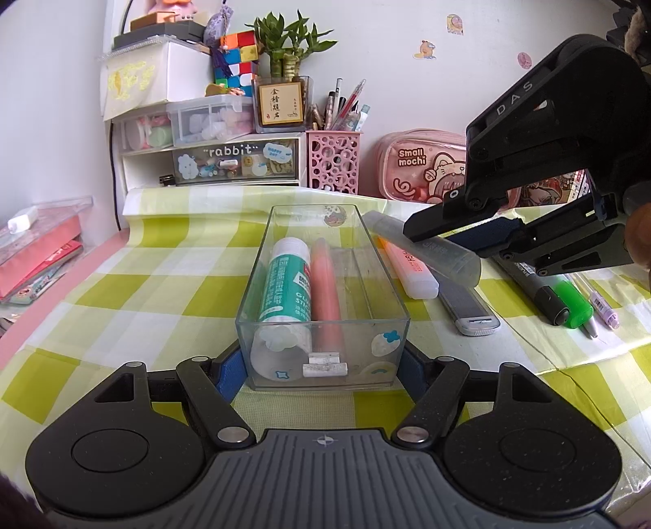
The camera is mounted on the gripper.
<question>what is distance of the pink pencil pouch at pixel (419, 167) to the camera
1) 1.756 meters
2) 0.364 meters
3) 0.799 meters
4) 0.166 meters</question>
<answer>2</answer>
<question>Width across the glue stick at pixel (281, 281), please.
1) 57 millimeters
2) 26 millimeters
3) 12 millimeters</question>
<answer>2</answer>
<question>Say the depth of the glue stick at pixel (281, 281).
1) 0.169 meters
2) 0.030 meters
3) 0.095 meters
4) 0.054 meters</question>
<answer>1</answer>
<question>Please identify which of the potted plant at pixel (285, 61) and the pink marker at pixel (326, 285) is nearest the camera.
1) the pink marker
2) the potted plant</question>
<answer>1</answer>
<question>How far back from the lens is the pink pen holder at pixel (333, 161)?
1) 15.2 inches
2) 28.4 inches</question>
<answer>1</answer>
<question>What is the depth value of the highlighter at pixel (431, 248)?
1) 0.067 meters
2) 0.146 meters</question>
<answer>2</answer>
